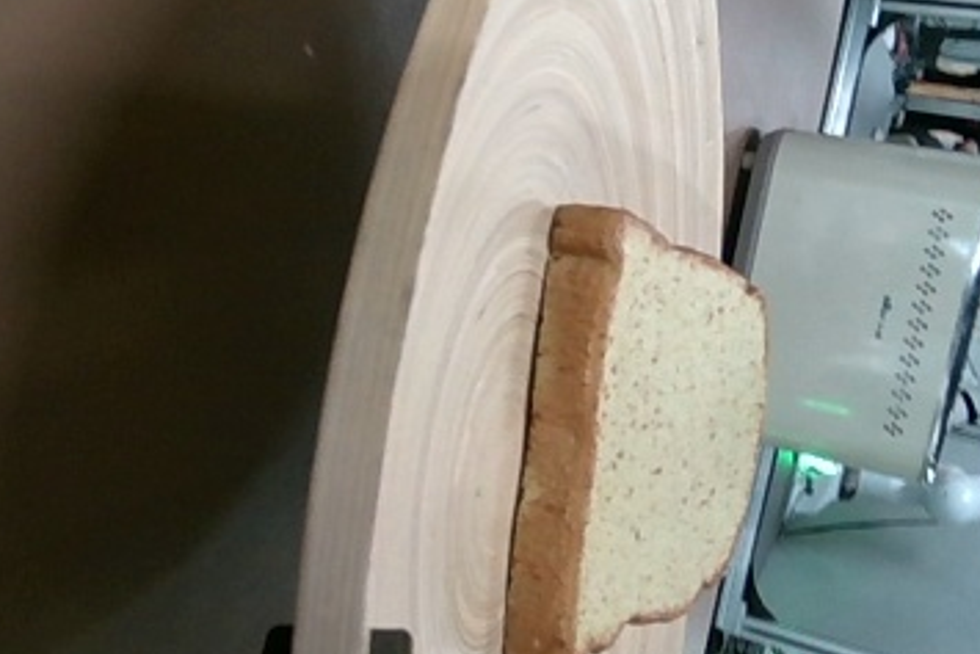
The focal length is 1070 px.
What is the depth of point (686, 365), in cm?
28.1
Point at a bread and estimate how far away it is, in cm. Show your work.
Location: (647, 415)
Opposite edges: (620, 630), (666, 243)
Size in pixels = √((666 - 620)² + (630 - 243)²) = 390 px
Real size ≈ 9.4 cm
Depth = focal length · real size / size in pixels = 1070 · 9.4 / 390 = 25.8 cm
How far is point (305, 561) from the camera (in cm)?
11.4
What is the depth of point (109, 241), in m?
0.18
